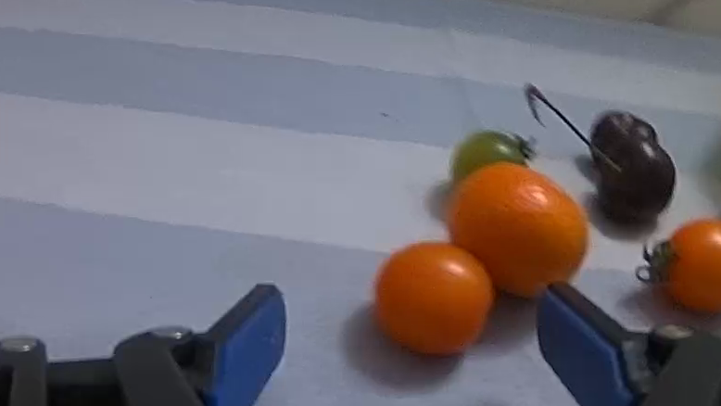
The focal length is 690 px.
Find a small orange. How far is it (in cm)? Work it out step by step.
Location: (515, 219)
Endpoints: (468, 176), (569, 277)
Span in the image = √((569 - 468)² + (277 - 176)²) = 143 px
True span ≈ 4.0 cm
Depth = focal length × true span / span in the image = 690 × 4.0 / 143 = 19.3 cm
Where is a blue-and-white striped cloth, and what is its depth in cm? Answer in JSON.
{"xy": [72, 151], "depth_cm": 21.7}
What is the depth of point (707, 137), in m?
0.307
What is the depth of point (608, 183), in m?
0.234
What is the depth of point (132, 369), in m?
0.088
